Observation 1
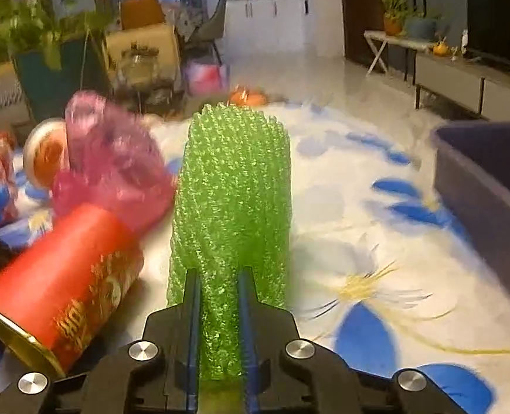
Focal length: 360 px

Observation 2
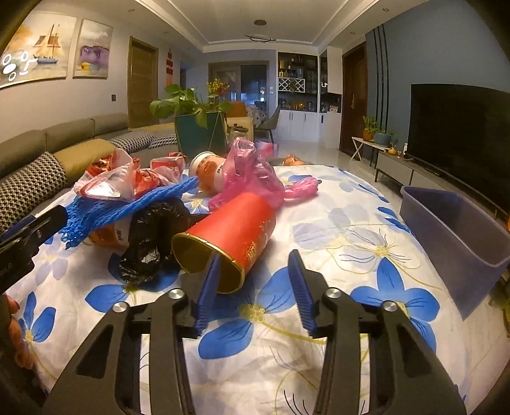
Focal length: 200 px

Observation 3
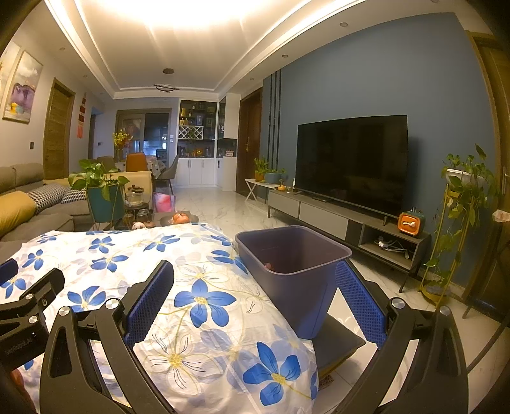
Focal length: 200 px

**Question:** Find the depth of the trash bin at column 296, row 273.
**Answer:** Approximately 13 in.

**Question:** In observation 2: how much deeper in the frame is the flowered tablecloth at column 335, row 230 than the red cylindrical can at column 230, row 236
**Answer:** Approximately 2 in.

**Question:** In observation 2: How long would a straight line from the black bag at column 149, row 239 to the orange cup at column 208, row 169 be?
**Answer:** Approximately 7 in.

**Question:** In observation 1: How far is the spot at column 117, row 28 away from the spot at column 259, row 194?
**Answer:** Approximately 140 in.

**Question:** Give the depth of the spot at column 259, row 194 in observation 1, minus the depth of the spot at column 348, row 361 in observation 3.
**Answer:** -17 in.

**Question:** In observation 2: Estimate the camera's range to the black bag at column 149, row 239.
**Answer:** Approximately 7 in.

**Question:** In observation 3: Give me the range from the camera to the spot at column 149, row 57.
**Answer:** Approximately 92 in.

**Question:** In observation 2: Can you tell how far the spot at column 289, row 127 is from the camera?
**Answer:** Approximately 184 in.

